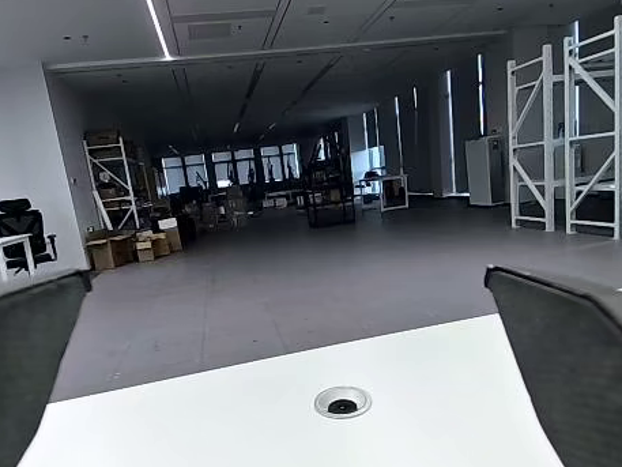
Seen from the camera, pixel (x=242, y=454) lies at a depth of 395 mm.
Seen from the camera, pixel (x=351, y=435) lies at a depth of 403 mm.
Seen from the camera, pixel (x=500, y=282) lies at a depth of 93 mm.
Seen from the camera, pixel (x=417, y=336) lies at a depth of 606 mm.
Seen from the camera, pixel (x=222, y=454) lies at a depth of 398 mm.
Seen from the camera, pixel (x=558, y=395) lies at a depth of 72 mm.
